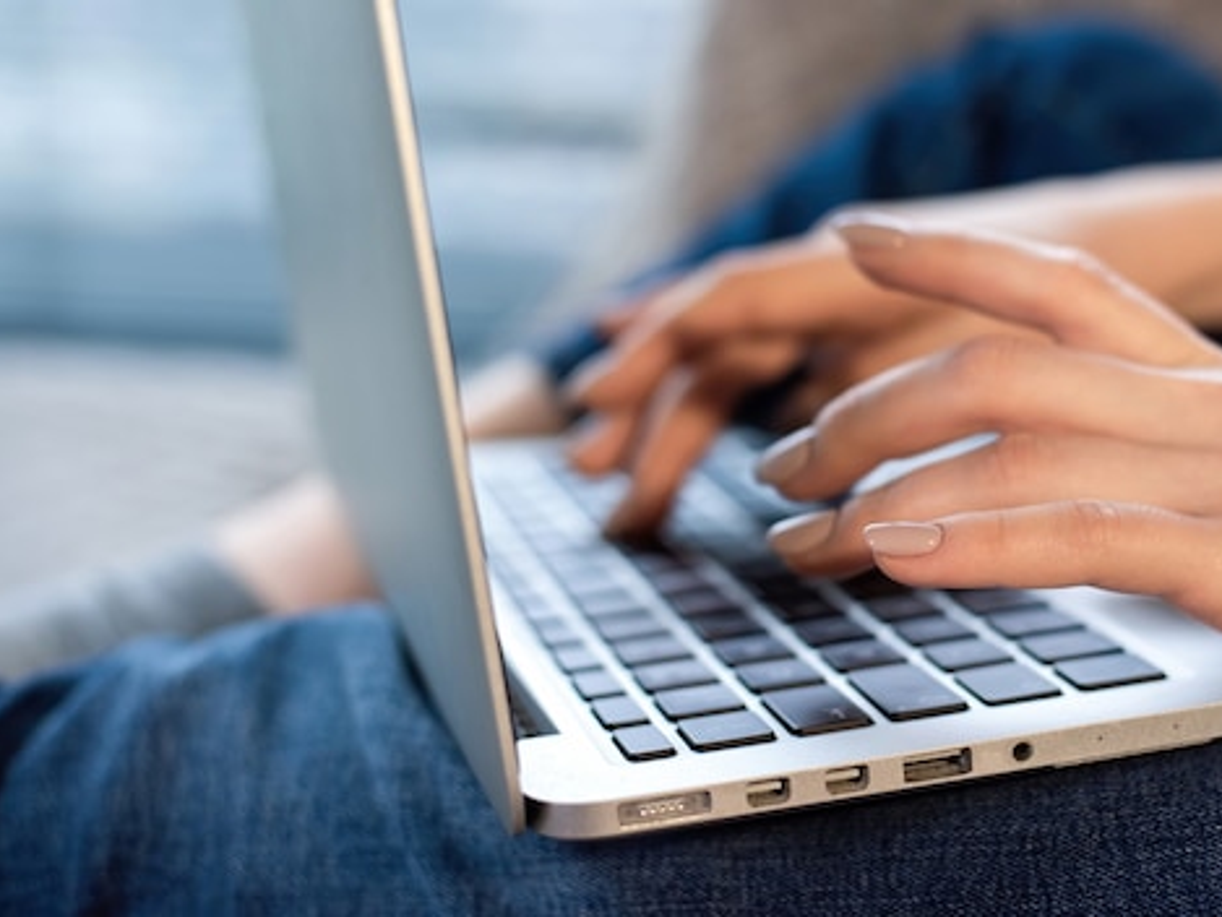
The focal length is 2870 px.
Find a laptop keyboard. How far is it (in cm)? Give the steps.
Pixel: (759, 621)
Edge pixels: (493, 564), (1155, 678)
Size in the image = √((1155 − 493)² + (678 − 564)²) = 672 px
Physical size ≈ 14.5 cm
Distance from the camera = focal length × physical size ÷ size in the image = 2870 × 14.5 ÷ 672 = 61.9 cm
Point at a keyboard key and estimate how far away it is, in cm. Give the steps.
Pixel: (908, 691)
Edge pixels: (850, 678), (967, 707)
Size in the image = √((967 − 850)² + (707 − 678)²) = 121 px
Physical size ≈ 2.4 cm
Distance from the camera = focal length × physical size ÷ size in the image = 2870 × 2.4 ÷ 121 = 56.9 cm
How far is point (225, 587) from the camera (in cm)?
80.5
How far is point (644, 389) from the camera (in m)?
0.76
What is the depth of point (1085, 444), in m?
0.59
